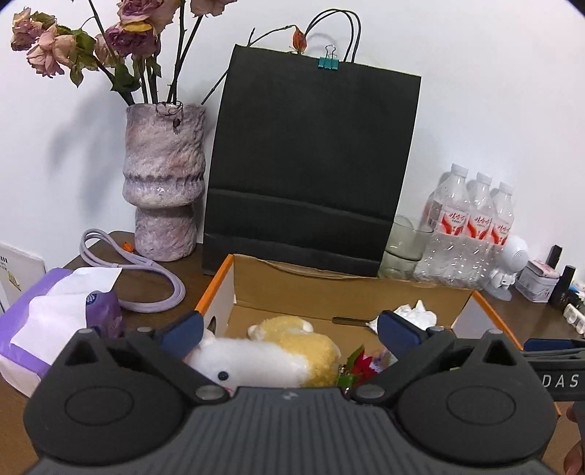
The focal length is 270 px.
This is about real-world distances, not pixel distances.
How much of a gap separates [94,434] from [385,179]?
14.09 inches

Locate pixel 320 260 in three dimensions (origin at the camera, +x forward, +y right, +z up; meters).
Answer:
(0.381, 0.042, -0.020)

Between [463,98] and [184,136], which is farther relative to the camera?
[463,98]

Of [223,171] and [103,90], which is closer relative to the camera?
[223,171]

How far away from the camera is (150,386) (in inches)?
2.18

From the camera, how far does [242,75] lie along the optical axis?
295mm

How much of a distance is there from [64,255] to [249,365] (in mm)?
675

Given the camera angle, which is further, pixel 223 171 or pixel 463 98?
pixel 463 98

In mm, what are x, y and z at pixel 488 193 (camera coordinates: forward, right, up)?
(406, 369, 98)

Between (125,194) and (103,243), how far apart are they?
139 millimetres

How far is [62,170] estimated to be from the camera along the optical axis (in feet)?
1.462

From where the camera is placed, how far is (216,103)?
0.390m

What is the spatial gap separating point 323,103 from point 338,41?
6.51 inches

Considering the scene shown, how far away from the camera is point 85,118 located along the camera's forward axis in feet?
1.332

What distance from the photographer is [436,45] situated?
1.094 ft

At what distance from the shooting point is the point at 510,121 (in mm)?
371

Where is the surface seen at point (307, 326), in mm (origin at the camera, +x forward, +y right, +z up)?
(235, 15, -72)

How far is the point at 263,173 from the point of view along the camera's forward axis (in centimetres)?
34.3

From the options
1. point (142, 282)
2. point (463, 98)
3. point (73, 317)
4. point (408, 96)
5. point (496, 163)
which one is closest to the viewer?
point (73, 317)

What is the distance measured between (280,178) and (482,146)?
0.397 meters

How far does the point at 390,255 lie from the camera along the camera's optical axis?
1.435ft

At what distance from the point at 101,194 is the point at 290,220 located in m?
0.420

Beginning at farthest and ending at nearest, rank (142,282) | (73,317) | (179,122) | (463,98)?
(463,98), (142,282), (179,122), (73,317)
